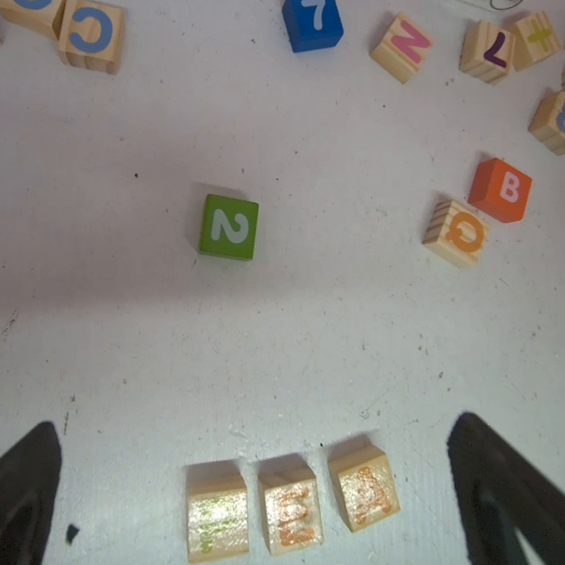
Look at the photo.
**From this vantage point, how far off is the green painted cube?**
20.3 centimetres

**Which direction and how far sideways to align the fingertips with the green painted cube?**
0.5 centimetres left

